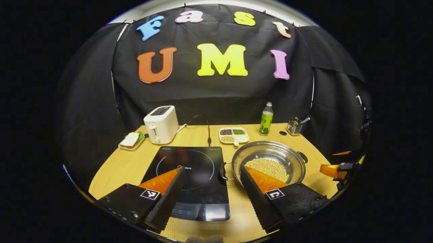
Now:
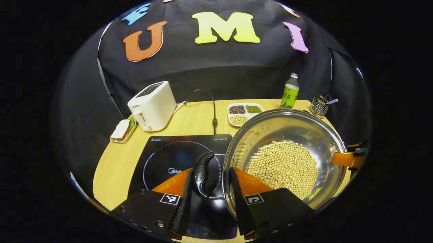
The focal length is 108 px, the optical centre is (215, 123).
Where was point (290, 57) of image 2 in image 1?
[272, 85]
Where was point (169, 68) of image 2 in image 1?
[175, 94]
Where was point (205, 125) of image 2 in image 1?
[202, 142]
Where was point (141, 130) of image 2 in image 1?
[150, 142]
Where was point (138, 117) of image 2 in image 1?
[151, 132]
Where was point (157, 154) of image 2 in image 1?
[167, 158]
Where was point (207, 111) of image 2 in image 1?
[203, 132]
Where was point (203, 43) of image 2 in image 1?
[203, 75]
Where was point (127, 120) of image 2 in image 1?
[136, 133]
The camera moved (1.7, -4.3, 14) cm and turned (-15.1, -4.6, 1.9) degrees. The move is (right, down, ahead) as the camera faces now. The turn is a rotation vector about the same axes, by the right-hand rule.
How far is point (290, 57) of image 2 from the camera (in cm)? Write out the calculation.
In image 1: (272, 85)
Lens distortion: too large to triangulate
Depth by eye ≈ 39.6 cm
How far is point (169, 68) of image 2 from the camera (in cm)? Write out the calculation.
In image 1: (175, 94)
Lens distortion: too large to triangulate
Depth by eye ≈ 47.2 cm
